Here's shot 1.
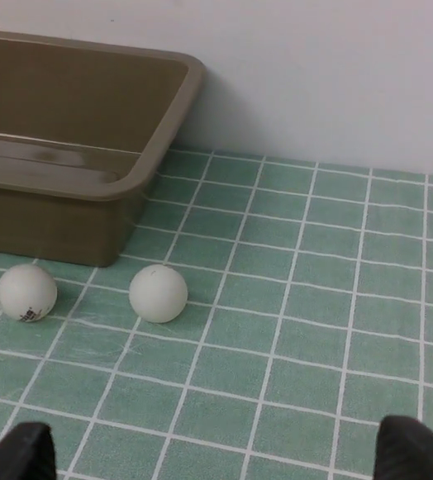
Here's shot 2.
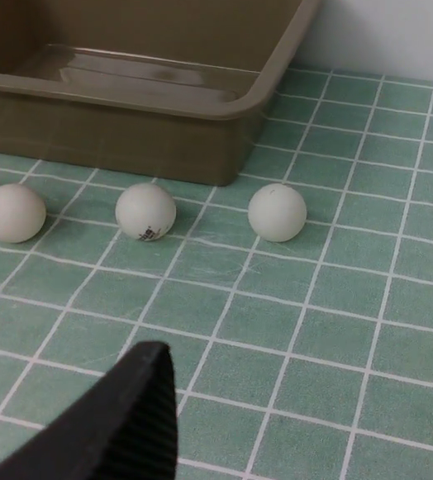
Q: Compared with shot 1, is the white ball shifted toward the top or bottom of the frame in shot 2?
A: Top
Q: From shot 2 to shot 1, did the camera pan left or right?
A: Right
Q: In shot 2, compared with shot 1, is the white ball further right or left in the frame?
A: Right
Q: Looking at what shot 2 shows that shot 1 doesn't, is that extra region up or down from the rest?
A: Down
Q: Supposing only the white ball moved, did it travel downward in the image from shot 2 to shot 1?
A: Yes
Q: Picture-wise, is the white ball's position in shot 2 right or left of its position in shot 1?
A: Right
